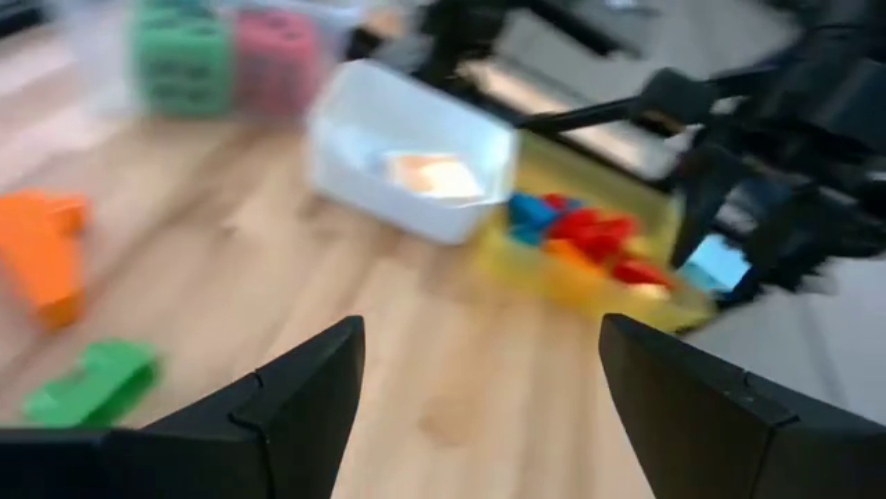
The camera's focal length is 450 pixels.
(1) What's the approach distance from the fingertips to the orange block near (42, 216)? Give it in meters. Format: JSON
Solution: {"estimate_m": 0.200}
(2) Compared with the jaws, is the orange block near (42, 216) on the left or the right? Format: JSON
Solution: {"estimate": "left"}
